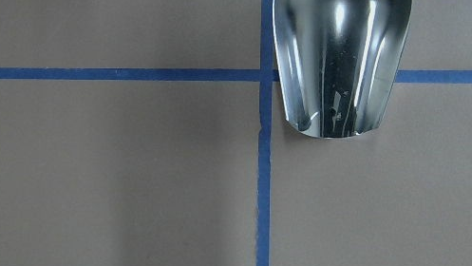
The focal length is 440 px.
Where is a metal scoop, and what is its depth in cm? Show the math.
Location: (343, 50)
Opposite edges: (273, 3), (411, 3)
Apparent size = 411 - 273 = 138 px
True size: about 9.5 cm
Depth = focal length * true size / apparent size = 440 * 9.5 / 138 = 30.3 cm
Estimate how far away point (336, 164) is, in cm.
34.7
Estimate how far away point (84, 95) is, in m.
0.378
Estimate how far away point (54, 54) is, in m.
0.383
